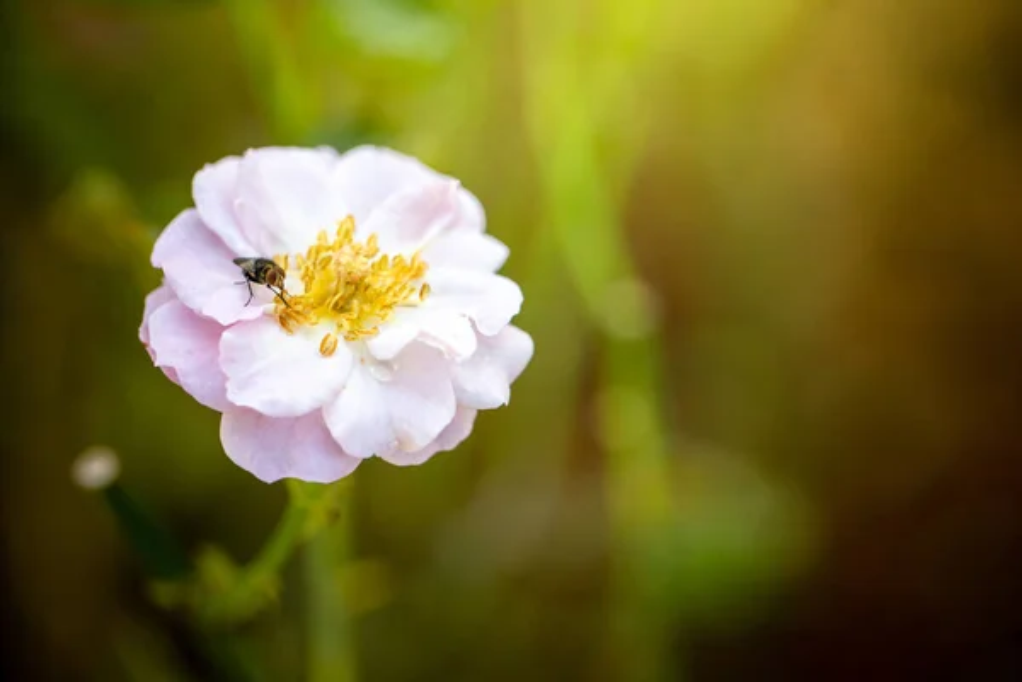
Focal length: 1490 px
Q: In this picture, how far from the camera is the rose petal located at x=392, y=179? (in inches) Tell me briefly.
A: Estimated at 7.5 in.
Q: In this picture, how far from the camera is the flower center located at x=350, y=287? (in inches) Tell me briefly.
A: Estimated at 7.2 in.
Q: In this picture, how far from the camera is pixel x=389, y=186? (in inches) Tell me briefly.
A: Estimated at 7.5 in.
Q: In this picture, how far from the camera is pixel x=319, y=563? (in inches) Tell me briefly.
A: Estimated at 9.1 in.
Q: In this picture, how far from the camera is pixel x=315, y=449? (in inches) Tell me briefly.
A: Estimated at 6.6 in.
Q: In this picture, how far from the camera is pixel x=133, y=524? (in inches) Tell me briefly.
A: Estimated at 7.8 in.
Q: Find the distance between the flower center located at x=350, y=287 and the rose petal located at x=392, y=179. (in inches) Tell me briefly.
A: I get 0.6 in.
